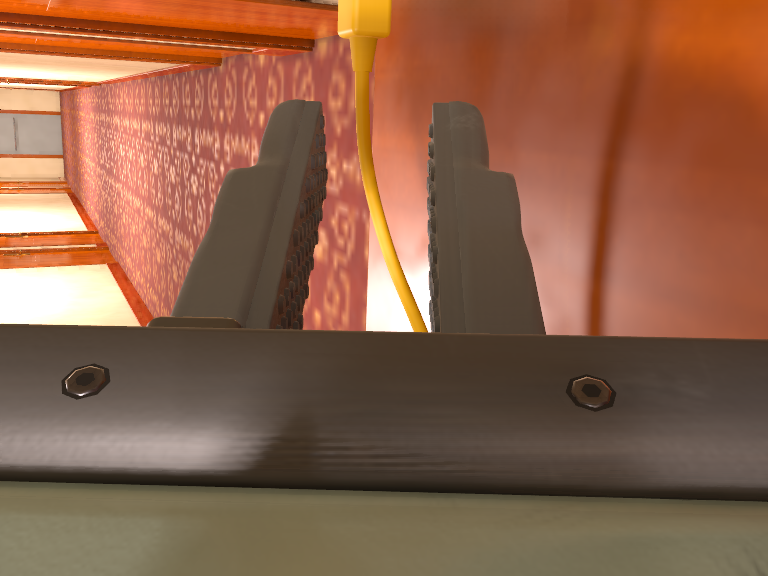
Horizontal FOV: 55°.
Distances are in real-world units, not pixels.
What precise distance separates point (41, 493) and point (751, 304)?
15.0cm

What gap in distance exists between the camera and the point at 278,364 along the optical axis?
7.5 centimetres

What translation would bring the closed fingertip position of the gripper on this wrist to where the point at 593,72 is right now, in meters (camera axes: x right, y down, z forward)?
(0.059, -0.028, 0.041)

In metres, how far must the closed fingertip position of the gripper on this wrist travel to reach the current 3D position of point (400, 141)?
0.15

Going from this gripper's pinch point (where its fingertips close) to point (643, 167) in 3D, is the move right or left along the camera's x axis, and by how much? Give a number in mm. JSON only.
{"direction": "right", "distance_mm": 68}

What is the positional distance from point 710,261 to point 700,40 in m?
0.05

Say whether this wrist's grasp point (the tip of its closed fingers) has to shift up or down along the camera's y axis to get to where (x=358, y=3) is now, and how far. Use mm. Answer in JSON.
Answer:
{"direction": "up", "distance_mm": 53}

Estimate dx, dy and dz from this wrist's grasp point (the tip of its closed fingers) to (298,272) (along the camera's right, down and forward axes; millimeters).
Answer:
(-13, 29, -36)

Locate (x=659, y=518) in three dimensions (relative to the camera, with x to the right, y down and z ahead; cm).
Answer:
(2.3, 1.9, 6.1)

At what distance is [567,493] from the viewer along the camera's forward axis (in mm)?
65

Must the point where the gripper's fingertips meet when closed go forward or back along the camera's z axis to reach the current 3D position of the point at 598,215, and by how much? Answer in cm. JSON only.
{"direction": "forward", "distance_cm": 4.3}

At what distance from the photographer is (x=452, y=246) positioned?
0.373 ft

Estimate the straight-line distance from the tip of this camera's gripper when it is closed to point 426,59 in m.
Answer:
0.14

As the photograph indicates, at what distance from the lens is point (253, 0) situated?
144.1 cm

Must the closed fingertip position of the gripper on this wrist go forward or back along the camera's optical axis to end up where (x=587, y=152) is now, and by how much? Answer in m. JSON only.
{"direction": "forward", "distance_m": 0.046}

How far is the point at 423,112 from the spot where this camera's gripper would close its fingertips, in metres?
0.13

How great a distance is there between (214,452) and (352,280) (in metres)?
2.31

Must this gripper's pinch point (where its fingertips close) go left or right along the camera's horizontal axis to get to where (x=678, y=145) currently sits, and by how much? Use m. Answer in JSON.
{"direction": "right", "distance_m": 0.073}

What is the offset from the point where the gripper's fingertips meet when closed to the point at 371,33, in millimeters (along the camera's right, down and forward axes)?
(-2, -45, 61)

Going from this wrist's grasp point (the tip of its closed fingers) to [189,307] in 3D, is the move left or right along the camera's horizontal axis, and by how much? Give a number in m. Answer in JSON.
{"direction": "left", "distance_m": 0.026}
